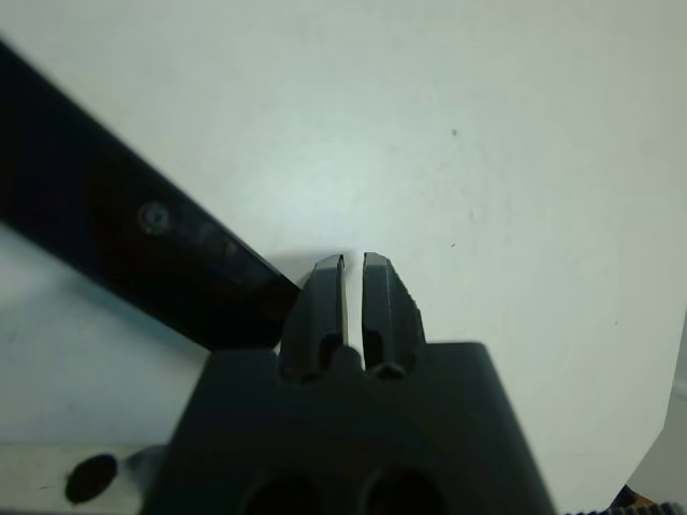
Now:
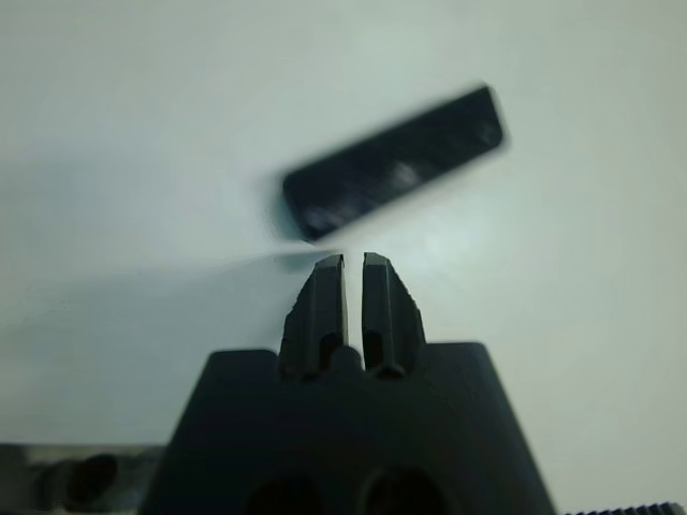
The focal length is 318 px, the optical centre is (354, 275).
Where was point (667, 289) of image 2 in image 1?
[469, 264]
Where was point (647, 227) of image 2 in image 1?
[433, 194]
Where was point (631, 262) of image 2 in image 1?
[415, 242]
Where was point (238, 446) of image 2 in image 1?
on the gripper
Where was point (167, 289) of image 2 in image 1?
out of view
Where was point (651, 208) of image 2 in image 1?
[435, 167]
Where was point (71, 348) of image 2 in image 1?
out of view
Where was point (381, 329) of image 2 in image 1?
on the gripper
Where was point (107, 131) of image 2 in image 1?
out of view
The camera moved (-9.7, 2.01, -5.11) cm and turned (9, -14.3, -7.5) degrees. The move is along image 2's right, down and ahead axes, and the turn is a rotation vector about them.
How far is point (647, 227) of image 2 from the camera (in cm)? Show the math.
In image 1: (433, 194)
Lens distortion: small
Corrected for the turn = (433, 194) rotated by (-9, 14.3, 7.5) degrees = (529, 257)
Disparity in x = 529 - 647 = -118 px
Pixels from centre = 529 - 354 = 175 px
Depth = (focal length * move right - pixels from centre * move ahead) / disparity = (318 * (-9.7) - 175 * (-5.11)) / (-118) = (-3084.6 - (-894.25)) / (-118) = -2190.35 / (-118) = 18.6 cm
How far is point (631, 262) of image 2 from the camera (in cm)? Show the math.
In image 1: (415, 242)
Lens distortion: small
Corrected for the turn = (415, 242) rotated by (-9, 14.3, 7.5) degrees = (504, 306)
Disparity in x = 504 - 631 = -127 px
Pixels from centre = 504 - 354 = 150 px
Depth = (focal length * move right - pixels from centre * move ahead) / disparity = (318 * (-9.7) - 150 * (-5.11)) / (-127) = (-3084.6 - (-766.5)) / (-127) = -2318.1 / (-127) = 18.3 cm
